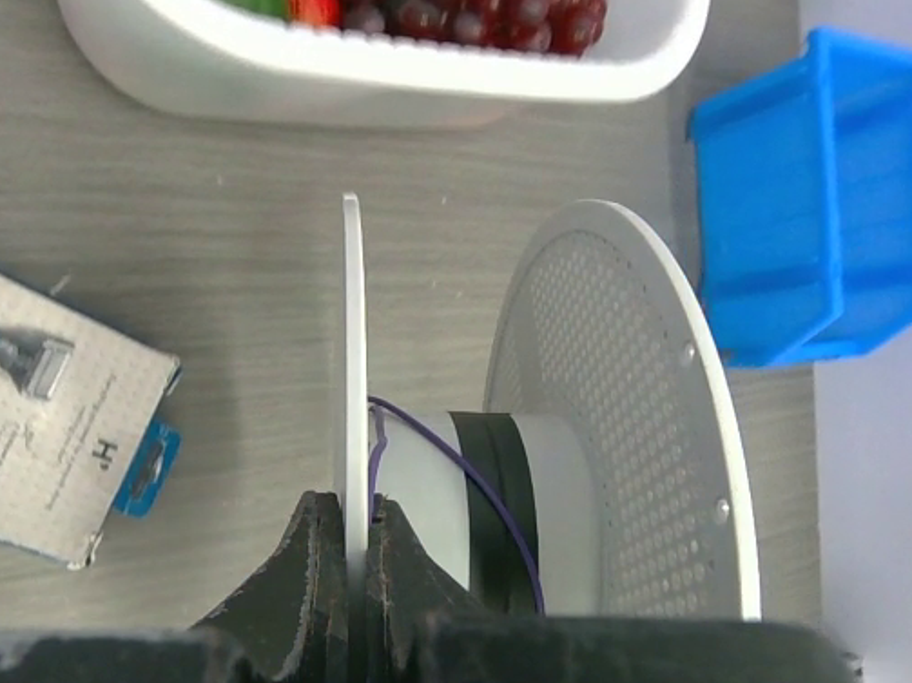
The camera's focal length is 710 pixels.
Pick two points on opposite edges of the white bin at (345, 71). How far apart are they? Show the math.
True span ≈ 31.4 cm
Opposite edges: (86, 56), (691, 56)
Span in the image = 691 − 86 = 605 px
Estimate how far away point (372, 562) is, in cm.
10.4
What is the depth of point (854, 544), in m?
0.706
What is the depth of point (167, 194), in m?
0.392
